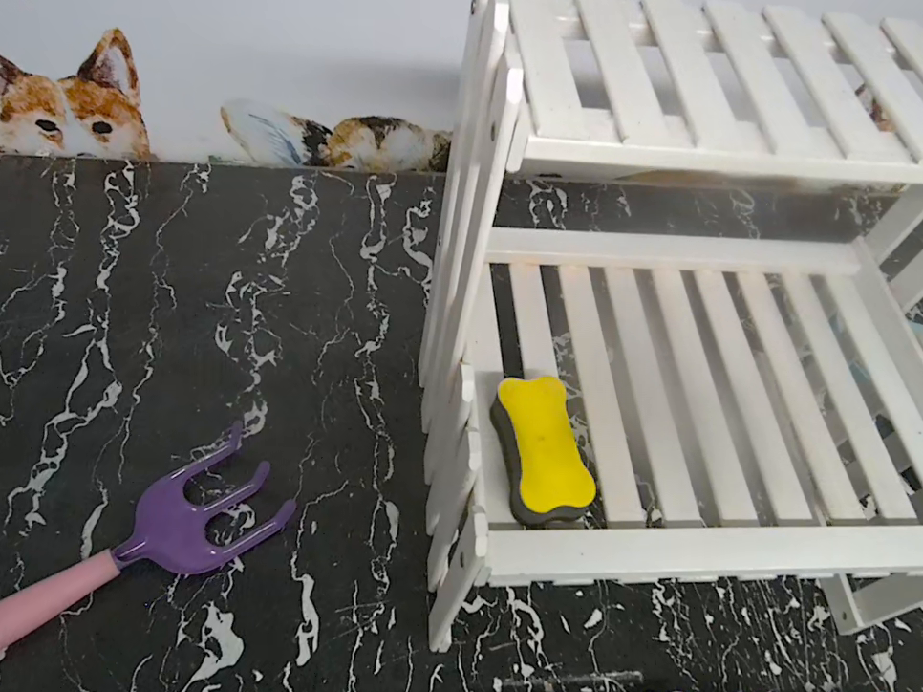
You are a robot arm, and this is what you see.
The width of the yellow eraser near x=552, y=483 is 3.6 centimetres.
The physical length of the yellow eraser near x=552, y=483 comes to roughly 6.9 centimetres.
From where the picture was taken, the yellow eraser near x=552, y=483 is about 30.2 centimetres away.
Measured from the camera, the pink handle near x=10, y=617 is 36.9 centimetres away.
